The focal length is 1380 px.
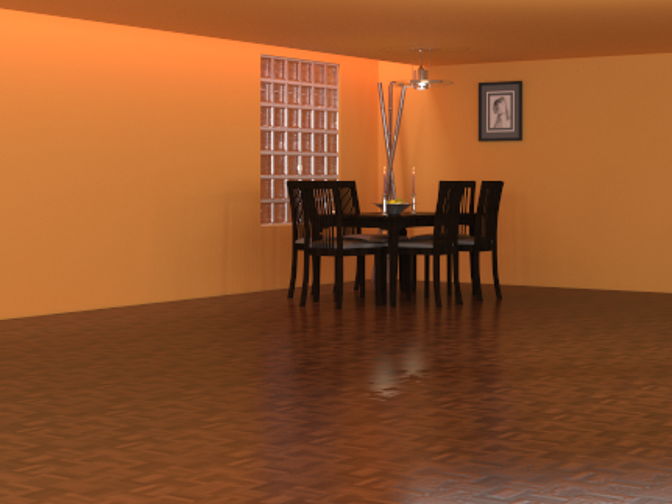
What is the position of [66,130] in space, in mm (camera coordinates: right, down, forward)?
(-1630, -734, 8238)

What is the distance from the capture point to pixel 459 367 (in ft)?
19.8

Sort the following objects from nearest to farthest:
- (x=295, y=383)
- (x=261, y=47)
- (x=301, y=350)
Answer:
(x=295, y=383) → (x=301, y=350) → (x=261, y=47)

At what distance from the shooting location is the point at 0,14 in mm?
7745

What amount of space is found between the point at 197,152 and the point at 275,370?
12.3 feet

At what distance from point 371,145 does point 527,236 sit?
1.49 meters

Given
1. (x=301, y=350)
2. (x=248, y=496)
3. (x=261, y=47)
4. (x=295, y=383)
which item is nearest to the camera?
(x=248, y=496)

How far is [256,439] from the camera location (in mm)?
4306

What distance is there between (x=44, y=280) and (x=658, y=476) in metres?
5.01

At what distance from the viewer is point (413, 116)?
441 inches

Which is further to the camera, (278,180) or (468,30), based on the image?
(278,180)

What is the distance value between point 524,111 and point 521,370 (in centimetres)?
503

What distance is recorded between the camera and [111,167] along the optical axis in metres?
8.60

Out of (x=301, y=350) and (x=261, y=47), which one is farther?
(x=261, y=47)

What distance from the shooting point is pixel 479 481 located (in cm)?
376

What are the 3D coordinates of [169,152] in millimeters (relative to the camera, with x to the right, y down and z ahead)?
(-1104, -660, 9081)

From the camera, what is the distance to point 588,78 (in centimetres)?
1040

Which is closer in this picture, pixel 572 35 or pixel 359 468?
pixel 359 468

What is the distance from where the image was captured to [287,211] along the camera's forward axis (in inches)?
406

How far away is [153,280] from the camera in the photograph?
899 cm

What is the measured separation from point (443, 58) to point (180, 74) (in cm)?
224

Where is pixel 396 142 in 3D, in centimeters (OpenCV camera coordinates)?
(49, -89, 1129)

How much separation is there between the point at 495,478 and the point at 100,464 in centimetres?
109
